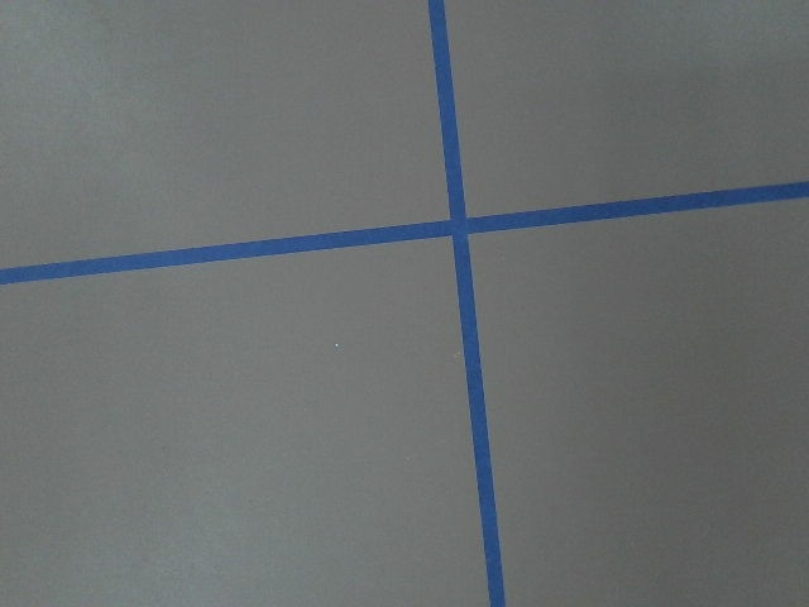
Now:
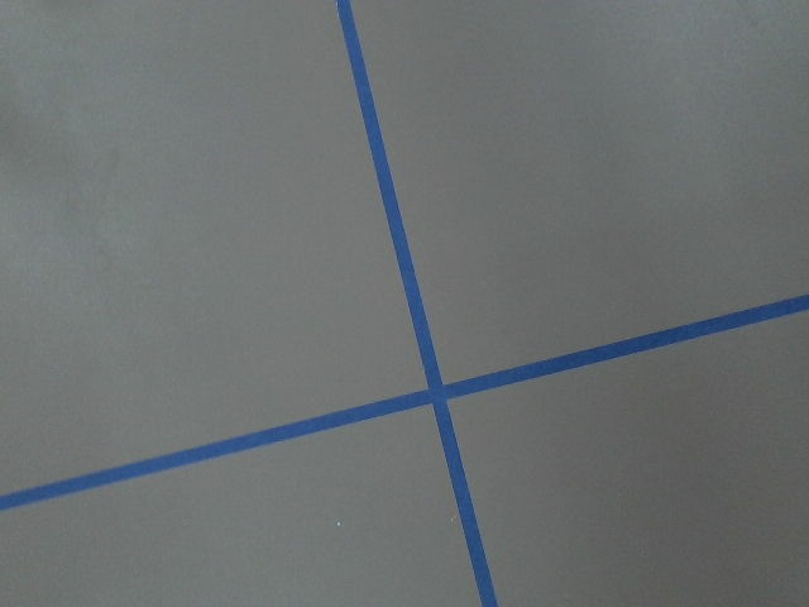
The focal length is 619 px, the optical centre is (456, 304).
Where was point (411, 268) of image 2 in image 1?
[449, 86]
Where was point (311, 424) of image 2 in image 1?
[321, 239]
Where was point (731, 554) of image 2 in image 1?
[736, 428]
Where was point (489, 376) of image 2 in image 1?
[517, 214]
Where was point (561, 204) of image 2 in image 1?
[624, 37]
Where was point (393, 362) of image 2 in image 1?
[417, 185]
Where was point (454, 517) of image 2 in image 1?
[459, 354]
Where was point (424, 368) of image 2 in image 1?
[448, 196]
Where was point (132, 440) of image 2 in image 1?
[128, 231]
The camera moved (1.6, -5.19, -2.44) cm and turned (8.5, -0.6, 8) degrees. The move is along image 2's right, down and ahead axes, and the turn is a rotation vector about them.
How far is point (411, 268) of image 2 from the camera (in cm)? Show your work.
Same point in image 1: (449, 86)
Lens distortion: small
Without the rotation = (449, 86) rotated by (-8.5, 0.6, -8) degrees = (433, 187)
Disparity in y = 187 - 268 = -81 px
Pixels from centre = 187 - 304 = -117 px
Depth = (focal length × move down - pixels from centre × move ahead) / disparity = (619 × (-5.19) - (-117) × (-2.44)) / (-81) = (-3212.61 - 285.48) / (-81) = -3498.09 / (-81) = 43.2 cm
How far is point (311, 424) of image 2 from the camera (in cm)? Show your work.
Same point in image 1: (321, 239)
Lens distortion: small
Without the rotation = (321, 239) rotated by (-8.5, 0.6, -8) degrees = (327, 350)
Disparity in y = 350 - 424 = -74 px
Pixels from centre = 350 - 304 = 46 px
Depth = (focal length × move down - pixels from centre × move ahead) / disparity = (619 × (-5.19) - 46 × (-2.44)) / (-74) = (-3212.61 - (-112.24)) / (-74) = -3100.37 / (-74) = 41.9 cm
